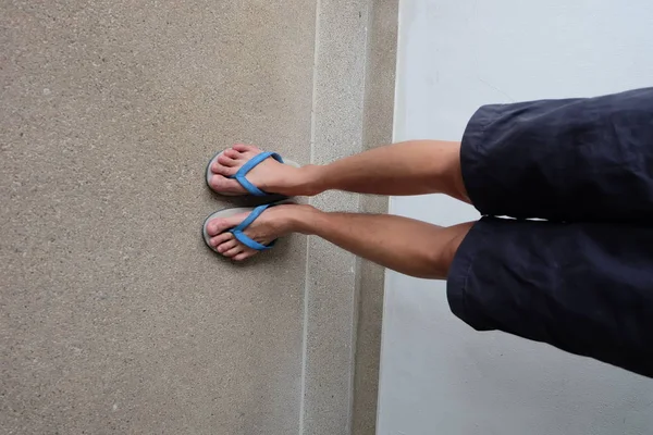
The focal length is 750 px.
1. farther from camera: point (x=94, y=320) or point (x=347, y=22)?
point (x=347, y=22)
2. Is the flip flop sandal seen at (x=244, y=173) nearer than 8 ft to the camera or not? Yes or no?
yes
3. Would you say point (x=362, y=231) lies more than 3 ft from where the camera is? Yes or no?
yes
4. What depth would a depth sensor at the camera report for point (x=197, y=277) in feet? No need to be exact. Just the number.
6
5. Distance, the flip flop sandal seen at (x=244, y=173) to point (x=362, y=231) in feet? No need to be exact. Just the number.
1
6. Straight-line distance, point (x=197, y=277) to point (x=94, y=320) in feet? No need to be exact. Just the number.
1
